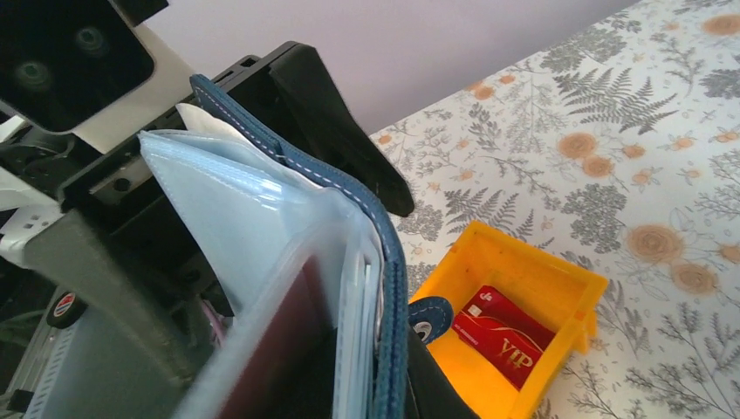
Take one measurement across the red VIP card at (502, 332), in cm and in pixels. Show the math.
Actual span ≈ 5.3 cm
Edge pixels: (484, 356), (520, 309)
Apparent span = √((520 − 484)² + (356 − 309)²) = 59 px
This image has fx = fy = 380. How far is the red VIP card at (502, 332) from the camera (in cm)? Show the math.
Distance = focal length × actual span / apparent span = 380 × 5.3 / 59 = 34.1 cm
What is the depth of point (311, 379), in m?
0.066
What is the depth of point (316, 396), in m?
0.060
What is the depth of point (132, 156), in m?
0.142
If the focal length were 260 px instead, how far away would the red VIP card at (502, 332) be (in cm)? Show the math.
Distance = focal length × actual span / apparent span = 260 × 5.3 / 59 = 23.4 cm
